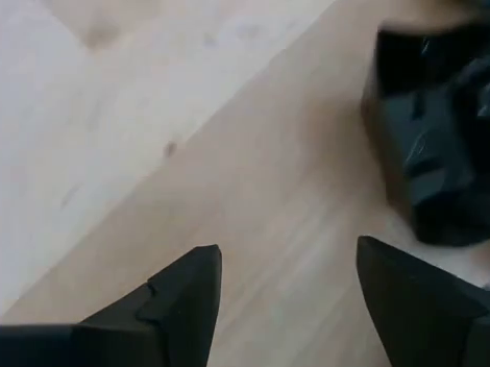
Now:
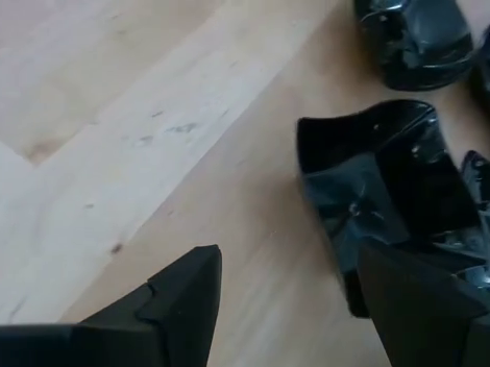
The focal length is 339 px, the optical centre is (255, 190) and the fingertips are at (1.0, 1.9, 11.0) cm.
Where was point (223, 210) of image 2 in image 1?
[280, 128]
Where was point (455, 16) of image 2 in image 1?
out of view
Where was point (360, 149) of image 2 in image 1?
[437, 75]
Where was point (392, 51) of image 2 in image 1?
out of view
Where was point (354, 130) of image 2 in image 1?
[436, 52]
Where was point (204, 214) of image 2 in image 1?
[260, 129]
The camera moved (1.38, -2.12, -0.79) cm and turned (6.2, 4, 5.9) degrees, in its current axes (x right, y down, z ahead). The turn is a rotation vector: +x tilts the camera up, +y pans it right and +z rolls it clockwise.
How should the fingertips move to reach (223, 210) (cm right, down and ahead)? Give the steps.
Same point in image 1: (280, 128)
Lens distortion: small
With the camera's turn undone = (280, 128) rotated by (-6.2, -4, -5.9) degrees = (252, 164)
Parallax in y = 164 − 210 = -46 px
Pixels from centre = 164 − 190 = -26 px
Depth = (focal length × move down − pixels from centre × move ahead) / parallax = (339 × (-2.12) − (-26) × (-0.79)) / (-46) = (-718.68 − 20.54) / (-46) = -739.22 / (-46) = 16.1 cm
Right of the camera = (x − centre x) × depth / focal length = (223 − 255) × 16.1 / 339 = -1.5 cm
Down from the camera = (y − centre y) × depth / focal length = (210 − 190) × 16.1 / 339 = 0.9 cm
From the fingertips = (right, down, depth) − fingertips = (-1.5, 0.9, 16.1) − (1.0, 1.9, 11.0) = (-2.5, -1.0, 5.1) cm
Would the fingertips close on that exact spot? no
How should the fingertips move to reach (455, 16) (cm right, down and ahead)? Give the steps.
Same point in image 1: out of view, so can't triangulate
Depth ≈ 20.4 cm
Right of the camera ≈ 12.2 cm
Down from the camera ≈ -10.6 cm
From the fingertips = (right, down, depth) − fingertips = (12.2, -10.6, 20.4) − (1.0, 1.9, 11.0) = (11.2, -12.5, 9.4) cm
Would the fingertips close on that exact spot? no
